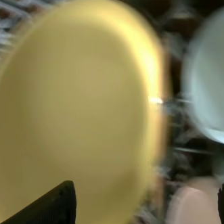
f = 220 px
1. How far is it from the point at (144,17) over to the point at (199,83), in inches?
They're about 4.7 in apart.
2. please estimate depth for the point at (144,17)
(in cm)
24.4 cm from the camera.
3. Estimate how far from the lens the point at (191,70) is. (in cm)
Its depth is about 17.7 cm.
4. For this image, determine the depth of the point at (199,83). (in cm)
About 16.6 cm.
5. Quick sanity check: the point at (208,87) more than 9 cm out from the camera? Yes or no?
yes
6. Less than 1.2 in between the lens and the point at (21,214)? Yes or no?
no
